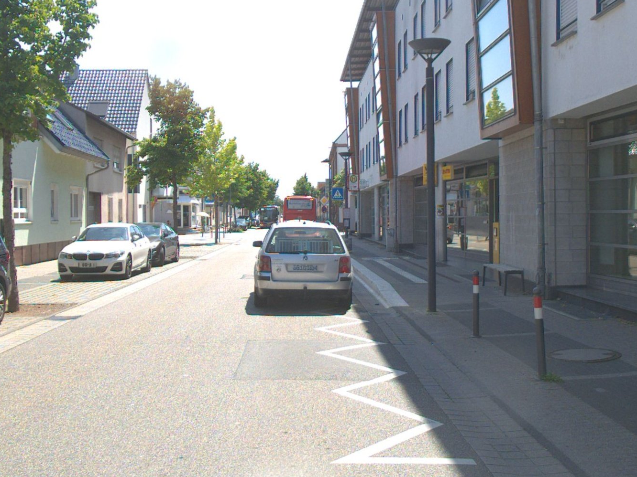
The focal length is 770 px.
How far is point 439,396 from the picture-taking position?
7.02 metres

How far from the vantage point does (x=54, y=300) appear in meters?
15.4

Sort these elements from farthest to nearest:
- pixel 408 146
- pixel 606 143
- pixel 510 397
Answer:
1. pixel 408 146
2. pixel 606 143
3. pixel 510 397

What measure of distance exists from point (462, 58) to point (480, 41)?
418 centimetres

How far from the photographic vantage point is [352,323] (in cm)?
1159

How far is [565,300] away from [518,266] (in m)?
2.48

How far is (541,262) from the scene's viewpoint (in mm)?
13593

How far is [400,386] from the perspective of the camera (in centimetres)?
740

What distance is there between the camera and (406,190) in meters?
33.4

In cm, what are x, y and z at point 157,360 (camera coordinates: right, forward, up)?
(-178, 854, -128)

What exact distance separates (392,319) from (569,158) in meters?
4.26

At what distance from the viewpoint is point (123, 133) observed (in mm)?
40037

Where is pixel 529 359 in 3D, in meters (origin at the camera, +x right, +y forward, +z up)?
(2.29, 8.44, -1.25)

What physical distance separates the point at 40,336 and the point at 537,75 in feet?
29.9

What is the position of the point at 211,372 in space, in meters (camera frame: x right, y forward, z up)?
(-1.08, 7.82, -1.29)

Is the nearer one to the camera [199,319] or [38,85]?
[199,319]

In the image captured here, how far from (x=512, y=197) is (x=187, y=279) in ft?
29.6

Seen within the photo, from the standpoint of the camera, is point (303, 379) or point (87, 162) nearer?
point (303, 379)

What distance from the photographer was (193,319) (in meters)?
11.9

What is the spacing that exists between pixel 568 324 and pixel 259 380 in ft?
16.6

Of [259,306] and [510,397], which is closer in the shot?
[510,397]

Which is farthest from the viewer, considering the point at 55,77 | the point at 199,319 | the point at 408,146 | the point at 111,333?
the point at 408,146

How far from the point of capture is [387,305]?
14.1 m
